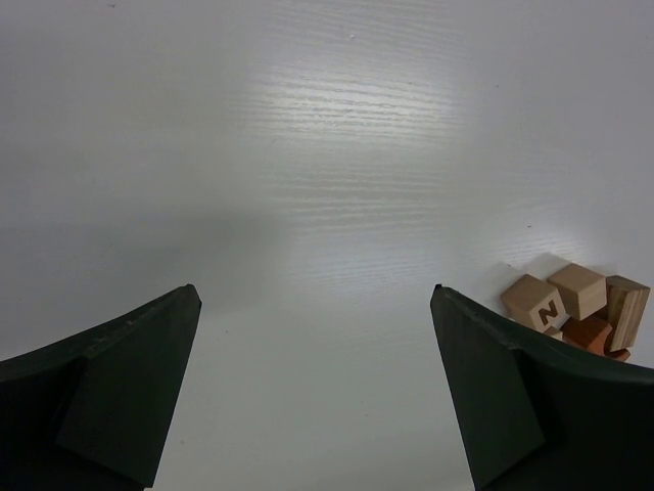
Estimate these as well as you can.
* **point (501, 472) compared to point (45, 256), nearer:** Point (501, 472)
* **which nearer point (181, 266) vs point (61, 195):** Point (61, 195)
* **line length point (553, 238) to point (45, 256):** 34.7cm
